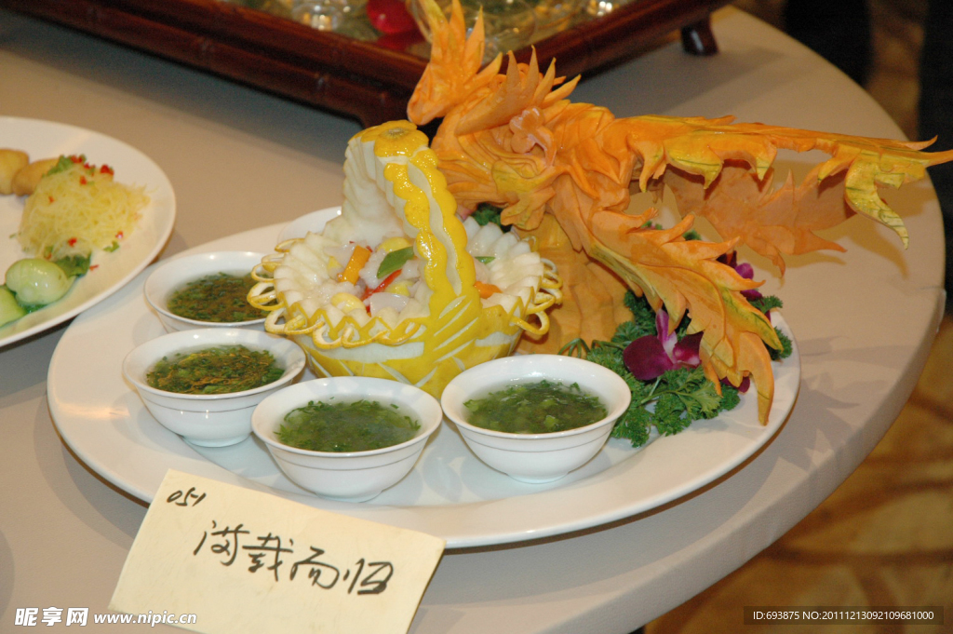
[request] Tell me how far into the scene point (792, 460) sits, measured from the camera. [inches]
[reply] 31.6 in
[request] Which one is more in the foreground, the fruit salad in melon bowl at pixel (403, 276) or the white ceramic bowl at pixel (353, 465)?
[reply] the white ceramic bowl
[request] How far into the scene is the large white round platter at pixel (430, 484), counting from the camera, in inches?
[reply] 31.3 in
